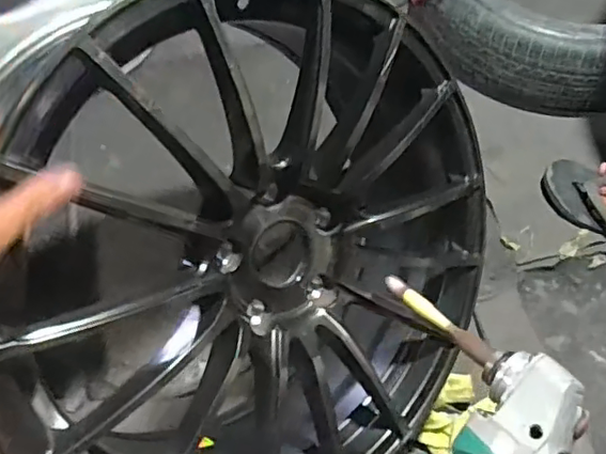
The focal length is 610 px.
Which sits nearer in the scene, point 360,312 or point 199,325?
point 199,325

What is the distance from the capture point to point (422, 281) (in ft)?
2.254

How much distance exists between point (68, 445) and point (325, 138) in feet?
1.008

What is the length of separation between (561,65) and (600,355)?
45.8cm

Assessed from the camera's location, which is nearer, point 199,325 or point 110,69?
point 110,69

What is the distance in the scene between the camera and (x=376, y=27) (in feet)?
1.807

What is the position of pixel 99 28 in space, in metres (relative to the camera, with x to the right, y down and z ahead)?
(-0.127, -0.128, 0.408)

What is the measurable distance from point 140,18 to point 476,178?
382mm

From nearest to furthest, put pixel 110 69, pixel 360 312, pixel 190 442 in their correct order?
pixel 110 69 → pixel 190 442 → pixel 360 312

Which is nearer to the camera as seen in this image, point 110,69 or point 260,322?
point 110,69

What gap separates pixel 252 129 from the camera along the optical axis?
19.56 inches

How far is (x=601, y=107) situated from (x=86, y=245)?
93.2 centimetres

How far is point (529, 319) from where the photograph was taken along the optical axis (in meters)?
0.811

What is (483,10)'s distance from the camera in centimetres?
95.0

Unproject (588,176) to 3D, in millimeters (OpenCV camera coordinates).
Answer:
(446, -79, 886)

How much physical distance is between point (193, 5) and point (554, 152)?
71.4cm

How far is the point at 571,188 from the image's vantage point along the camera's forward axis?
0.893 m

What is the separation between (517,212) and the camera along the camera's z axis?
911mm

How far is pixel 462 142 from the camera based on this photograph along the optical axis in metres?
0.637

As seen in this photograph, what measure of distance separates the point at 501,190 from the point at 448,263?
12.20 inches

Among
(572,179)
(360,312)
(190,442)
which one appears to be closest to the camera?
(190,442)

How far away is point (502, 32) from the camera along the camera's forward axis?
93.2cm

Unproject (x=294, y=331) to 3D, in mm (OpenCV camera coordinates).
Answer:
(-4, 94, 560)
